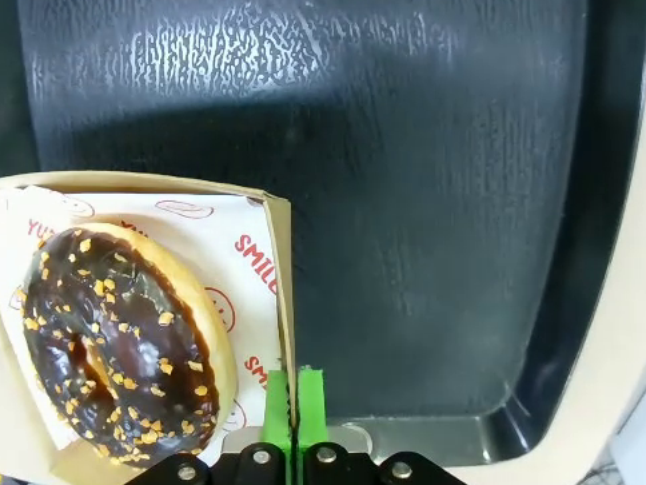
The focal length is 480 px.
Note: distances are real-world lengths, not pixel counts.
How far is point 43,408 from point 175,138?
0.130 meters

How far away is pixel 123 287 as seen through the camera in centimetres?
13.3

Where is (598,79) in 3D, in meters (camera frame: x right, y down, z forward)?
(0.120, -0.071, 0.179)

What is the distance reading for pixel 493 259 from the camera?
8.83 inches

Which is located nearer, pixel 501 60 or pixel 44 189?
pixel 44 189

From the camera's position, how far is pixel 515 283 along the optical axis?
9.06 inches

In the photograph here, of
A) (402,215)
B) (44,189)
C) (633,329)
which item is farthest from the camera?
(633,329)

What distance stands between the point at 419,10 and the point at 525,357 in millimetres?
188

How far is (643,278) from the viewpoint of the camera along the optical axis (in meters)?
0.233

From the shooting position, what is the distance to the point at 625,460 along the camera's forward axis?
147.9 centimetres

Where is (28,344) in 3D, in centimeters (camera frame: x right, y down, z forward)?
(-10.7, 3.6, 15.2)

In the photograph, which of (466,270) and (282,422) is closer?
(282,422)

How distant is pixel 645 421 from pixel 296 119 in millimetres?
1853

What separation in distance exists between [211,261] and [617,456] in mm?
2034

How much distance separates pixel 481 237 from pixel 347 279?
66 mm

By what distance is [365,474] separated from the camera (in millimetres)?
95

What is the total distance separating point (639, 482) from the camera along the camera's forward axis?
53.11 inches

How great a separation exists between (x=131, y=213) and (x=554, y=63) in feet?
0.581

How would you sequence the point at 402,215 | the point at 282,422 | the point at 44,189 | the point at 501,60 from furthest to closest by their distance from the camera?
the point at 402,215 > the point at 501,60 > the point at 44,189 > the point at 282,422

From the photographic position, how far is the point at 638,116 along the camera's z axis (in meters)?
0.166

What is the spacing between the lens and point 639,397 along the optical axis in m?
1.475

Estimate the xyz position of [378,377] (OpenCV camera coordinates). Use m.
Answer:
(0.031, 0.074, 0.258)

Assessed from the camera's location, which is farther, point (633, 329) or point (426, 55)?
point (633, 329)
